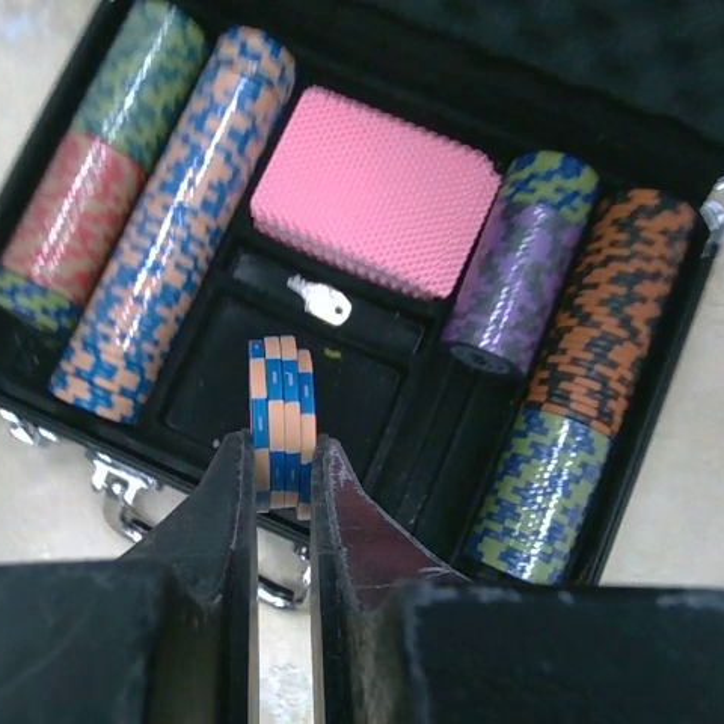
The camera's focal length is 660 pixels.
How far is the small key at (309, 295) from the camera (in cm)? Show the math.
Actual size ≈ 3.2 cm
Opposite edges: (287, 284), (349, 315)
Size in pixels = √((349 − 287)² + (315 − 284)²) = 69 px
Distance from the camera = focal length × actual size / size in pixels = 660 × 3.2 / 69 = 30.6 cm
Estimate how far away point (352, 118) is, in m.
0.30
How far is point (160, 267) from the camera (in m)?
0.27
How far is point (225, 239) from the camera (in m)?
0.29
